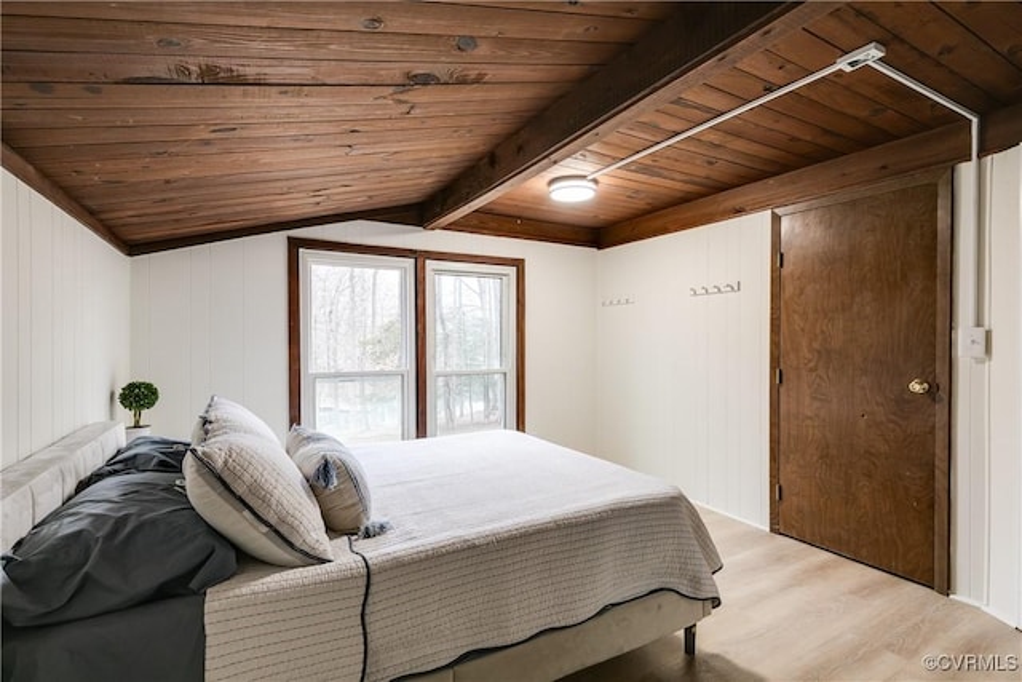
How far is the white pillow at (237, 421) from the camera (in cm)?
195.3
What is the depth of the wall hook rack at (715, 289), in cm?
379.1
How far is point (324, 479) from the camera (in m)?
1.80
